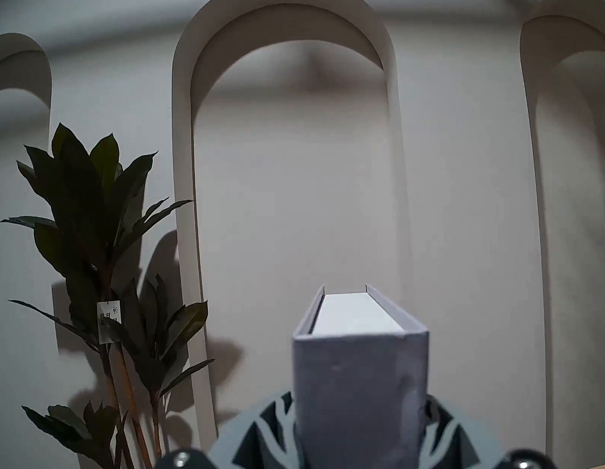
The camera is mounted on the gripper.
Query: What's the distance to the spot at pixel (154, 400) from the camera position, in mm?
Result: Its depth is about 1207 mm.
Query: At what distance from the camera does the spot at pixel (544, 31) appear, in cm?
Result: 150.0 cm or so.
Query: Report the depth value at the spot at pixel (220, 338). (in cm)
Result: Roughly 146.0 cm.
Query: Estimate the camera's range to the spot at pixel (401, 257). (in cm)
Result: 143.3 cm from the camera.
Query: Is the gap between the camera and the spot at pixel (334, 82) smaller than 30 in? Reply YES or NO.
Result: NO
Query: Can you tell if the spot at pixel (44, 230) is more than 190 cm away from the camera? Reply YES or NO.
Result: NO
